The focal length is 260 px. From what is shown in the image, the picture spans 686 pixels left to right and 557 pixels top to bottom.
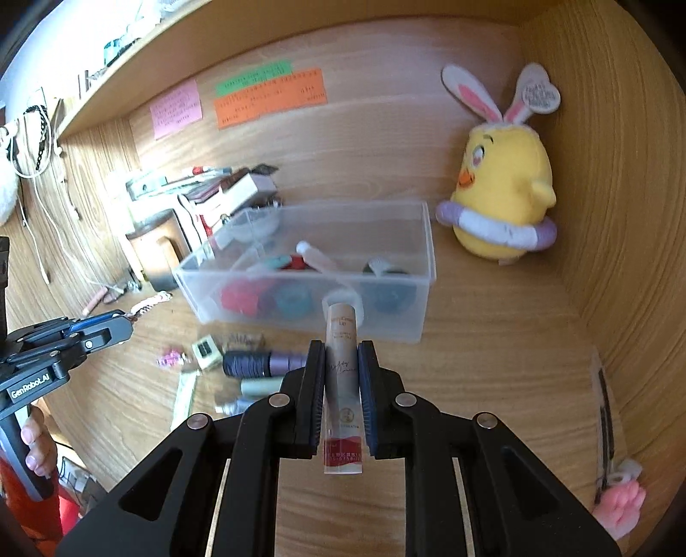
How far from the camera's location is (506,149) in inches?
8.35

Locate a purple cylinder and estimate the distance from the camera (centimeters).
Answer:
(257,363), 20.1 centimeters

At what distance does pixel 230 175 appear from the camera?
37.3cm

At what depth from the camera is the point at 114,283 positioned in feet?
1.36

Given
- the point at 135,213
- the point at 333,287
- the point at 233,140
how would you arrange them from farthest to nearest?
the point at 233,140
the point at 135,213
the point at 333,287

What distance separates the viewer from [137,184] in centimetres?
39.4

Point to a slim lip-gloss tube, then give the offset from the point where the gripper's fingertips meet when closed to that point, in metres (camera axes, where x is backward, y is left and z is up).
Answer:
(341, 363), offset (0.017, 0.000, 0.002)

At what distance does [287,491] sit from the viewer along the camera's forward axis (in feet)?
0.44

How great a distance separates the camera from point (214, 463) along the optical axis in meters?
0.06

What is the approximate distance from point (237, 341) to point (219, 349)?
0.02 meters

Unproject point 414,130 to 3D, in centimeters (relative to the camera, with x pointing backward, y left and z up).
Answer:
(-33.5, -11.4, 23.0)

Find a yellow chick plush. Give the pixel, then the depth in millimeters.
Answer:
(501,188), 225 millimeters

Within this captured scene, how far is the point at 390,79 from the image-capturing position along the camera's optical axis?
293 millimetres

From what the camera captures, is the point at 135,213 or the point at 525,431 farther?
the point at 135,213

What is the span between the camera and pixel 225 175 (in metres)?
0.40

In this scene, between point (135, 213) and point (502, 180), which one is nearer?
point (502, 180)

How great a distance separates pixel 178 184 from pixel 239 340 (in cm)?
31.9

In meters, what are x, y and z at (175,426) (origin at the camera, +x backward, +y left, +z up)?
(-0.171, 0.140, -0.122)

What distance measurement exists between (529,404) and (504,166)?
227 millimetres

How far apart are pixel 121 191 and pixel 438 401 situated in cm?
51.7

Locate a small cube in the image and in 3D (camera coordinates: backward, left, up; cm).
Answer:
(205, 349), at (-23.0, 12.9, -6.4)
